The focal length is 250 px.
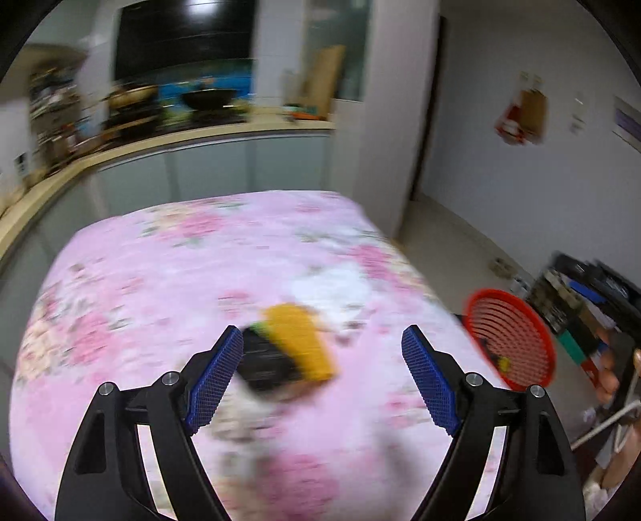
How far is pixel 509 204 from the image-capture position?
1470 mm

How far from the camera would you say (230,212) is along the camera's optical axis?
1.419ft

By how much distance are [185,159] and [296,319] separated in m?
0.972

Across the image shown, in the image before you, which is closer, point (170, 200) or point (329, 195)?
point (329, 195)

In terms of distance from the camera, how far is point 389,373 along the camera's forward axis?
0.222 meters

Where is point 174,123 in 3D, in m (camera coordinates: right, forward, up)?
(-0.770, 0.978, 0.755)

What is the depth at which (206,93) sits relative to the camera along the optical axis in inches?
31.91

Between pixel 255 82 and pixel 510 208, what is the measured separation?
2.025 m

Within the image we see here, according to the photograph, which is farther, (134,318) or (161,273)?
(161,273)

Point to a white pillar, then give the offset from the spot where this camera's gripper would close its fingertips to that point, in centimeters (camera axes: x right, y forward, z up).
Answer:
(385, 120), offset (26.1, 71.2, 61.9)

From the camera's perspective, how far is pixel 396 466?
5.84 inches

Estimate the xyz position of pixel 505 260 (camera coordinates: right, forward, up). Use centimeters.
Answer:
(149.9, 158.9, 4.6)

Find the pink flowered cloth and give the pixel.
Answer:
(180, 280)

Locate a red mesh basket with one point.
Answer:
(511, 340)

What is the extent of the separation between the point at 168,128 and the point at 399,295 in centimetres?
121.3

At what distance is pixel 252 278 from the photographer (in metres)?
0.313

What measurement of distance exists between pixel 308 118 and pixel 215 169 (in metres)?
0.499

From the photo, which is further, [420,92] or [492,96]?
[492,96]

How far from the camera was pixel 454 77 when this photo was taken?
1.459 m

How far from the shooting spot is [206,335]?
9.42 inches
